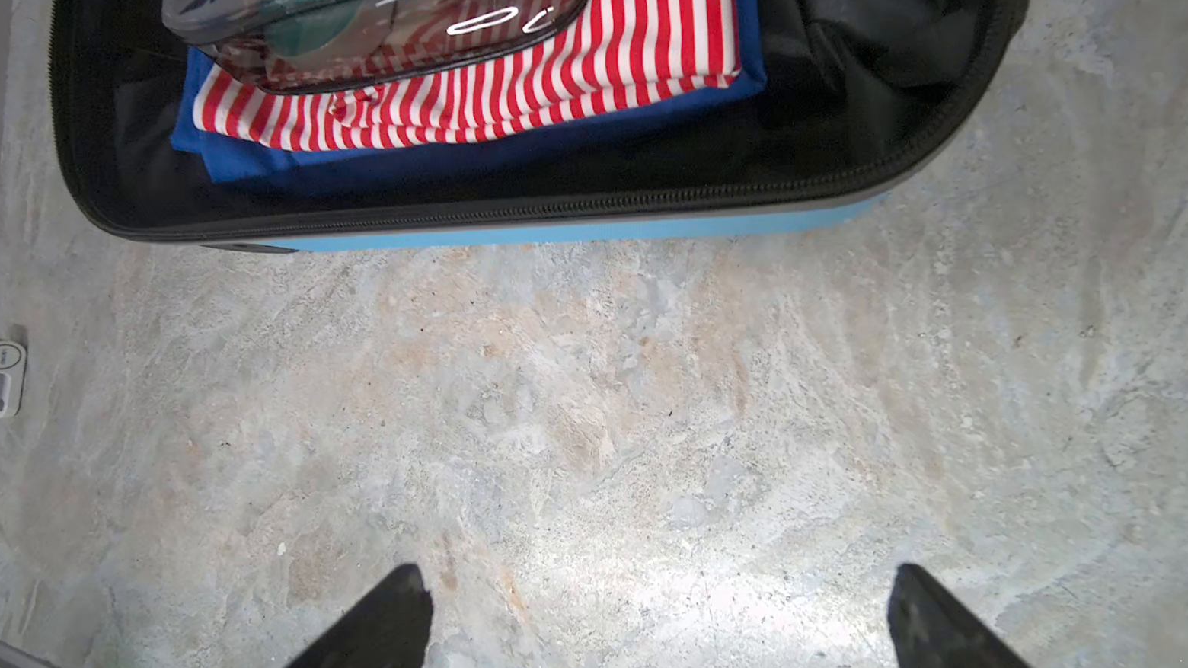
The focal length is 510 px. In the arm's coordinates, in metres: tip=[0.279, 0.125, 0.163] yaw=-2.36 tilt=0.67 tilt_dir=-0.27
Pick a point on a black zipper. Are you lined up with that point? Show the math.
Black zipper: at (873, 176)
Where the gripper would land if lowered vertically: (765, 448)
Offset right in the picture ≈ 0.046 m
Offset up in the picture ≈ 0.083 m
Picture right, in the arm's axes = (cos(yaw), sin(yaw)) = (cos(-2.36), sin(-2.36)) = (-0.710, -0.704)
Picture up, in the arm's axes = (-sin(yaw), cos(yaw)) = (0.704, -0.710)
Move = offset right × picture right + offset up × picture up = 0.046 × (-0.710, -0.704) + 0.083 × (0.704, -0.710) = (0.026, -0.091) m
Goal = tip + move = (0.279, 0.125) + (0.026, -0.091) = (0.305, 0.034) m
Length of the move = √(0.026² + (-0.091)²) = 0.095 m
Lined up (within 0.02 m)? 0.095 ≥ 0.02, so no
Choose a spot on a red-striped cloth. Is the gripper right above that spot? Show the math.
Red-striped cloth: at (650, 46)
Where the gripper would land if lowered vertically: (765, 448)
Offset right in the picture ≈ -0.025 m
Offset up in the picture ≈ 0.145 m
Picture right, in the arm's axes = (cos(yaw), sin(yaw)) = (cos(-2.36), sin(-2.36)) = (-0.710, -0.704)
Picture up, in the arm's axes = (-sin(yaw), cos(yaw)) = (0.704, -0.710)
Move = offset right × picture right + offset up × picture up = -0.025 × (-0.710, -0.704) + 0.145 × (0.704, -0.710) = (0.120, -0.085) m
Goal = tip + move = (0.279, 0.125) + (0.120, -0.085) = (0.399, 0.040) m
Length of the move = √(0.120² + (-0.085)²) = 0.147 m
Lined up (within 0.02 m)? 0.147 ≥ 0.02, so no
